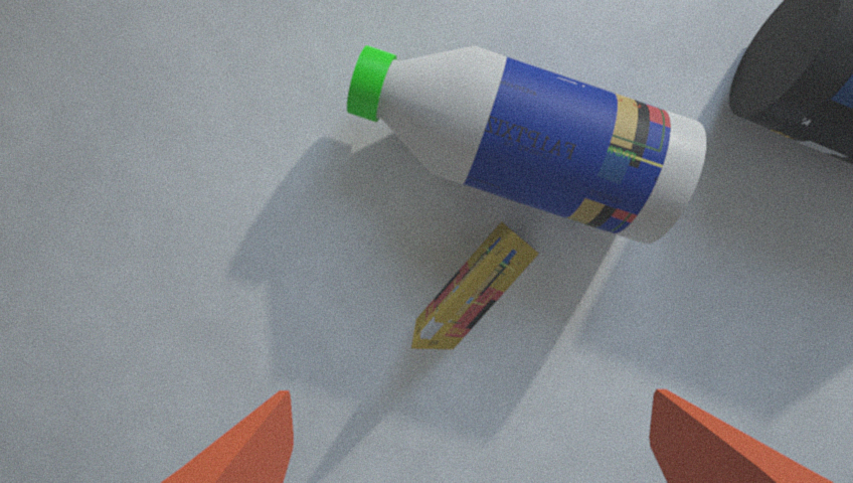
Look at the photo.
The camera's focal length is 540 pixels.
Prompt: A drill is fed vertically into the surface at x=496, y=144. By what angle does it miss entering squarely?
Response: 19 degrees

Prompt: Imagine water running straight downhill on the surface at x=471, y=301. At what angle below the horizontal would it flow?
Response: 61 degrees

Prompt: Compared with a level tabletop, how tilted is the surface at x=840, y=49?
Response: 9 degrees

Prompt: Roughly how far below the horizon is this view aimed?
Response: 82 degrees

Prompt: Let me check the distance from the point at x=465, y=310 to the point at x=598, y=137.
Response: 10 cm

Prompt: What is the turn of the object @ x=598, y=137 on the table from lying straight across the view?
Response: 18 degrees

